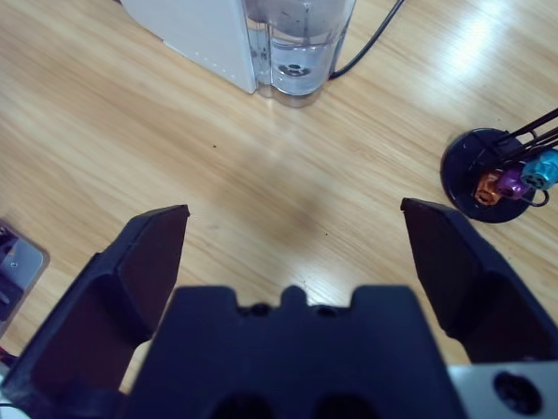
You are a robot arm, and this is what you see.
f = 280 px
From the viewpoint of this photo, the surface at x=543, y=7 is 35cm away.
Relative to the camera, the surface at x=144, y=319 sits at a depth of 8cm.
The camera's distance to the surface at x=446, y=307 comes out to 8cm.
